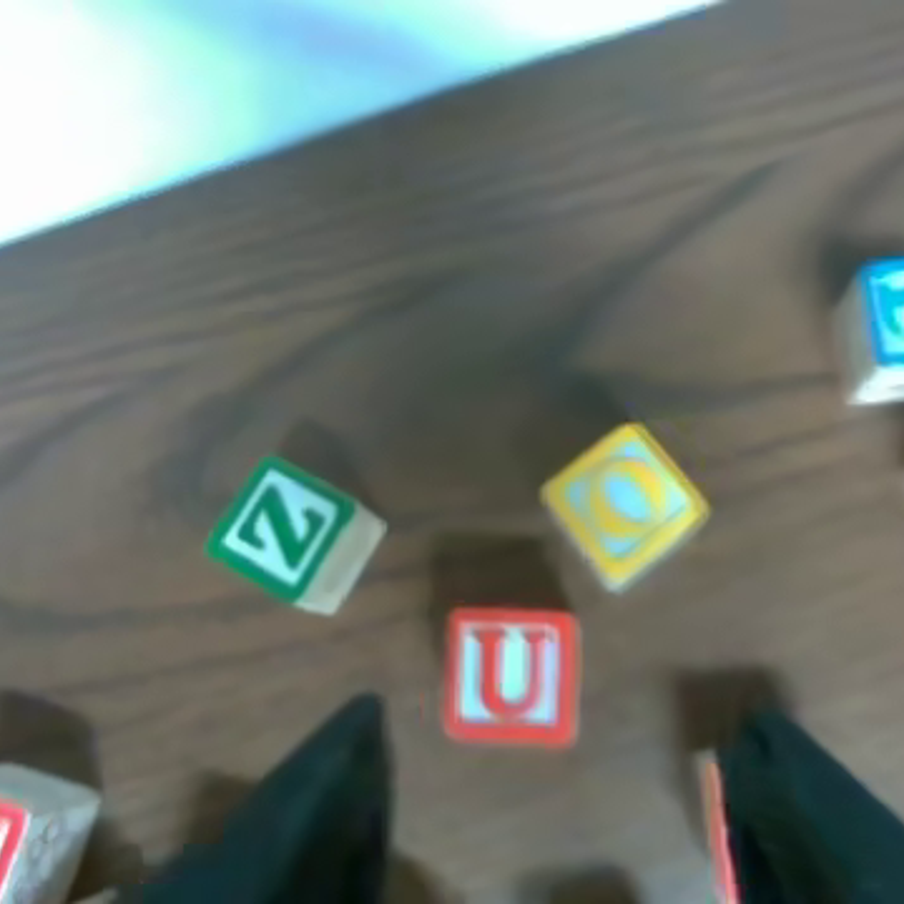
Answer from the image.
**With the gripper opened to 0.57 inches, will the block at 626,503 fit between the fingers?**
nope

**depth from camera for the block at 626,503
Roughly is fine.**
The depth is 8 inches.

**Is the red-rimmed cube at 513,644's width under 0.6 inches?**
nope

